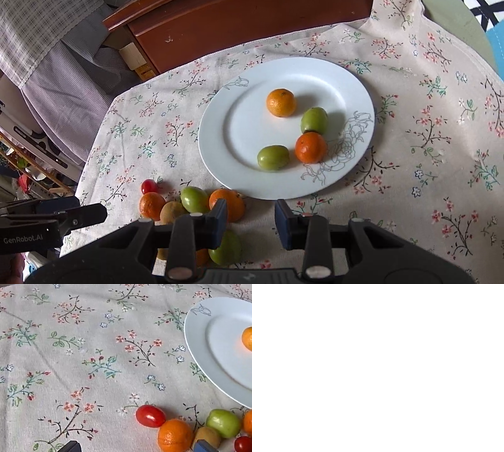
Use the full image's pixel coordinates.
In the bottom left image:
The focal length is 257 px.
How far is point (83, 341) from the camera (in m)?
0.295
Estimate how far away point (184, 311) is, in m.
0.352
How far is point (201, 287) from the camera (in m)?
0.376
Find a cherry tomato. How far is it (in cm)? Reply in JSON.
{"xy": [150, 415], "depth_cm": 23.0}
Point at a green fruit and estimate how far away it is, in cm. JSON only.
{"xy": [222, 422], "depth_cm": 23.2}
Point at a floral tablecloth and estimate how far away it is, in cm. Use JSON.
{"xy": [76, 360], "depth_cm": 27.7}
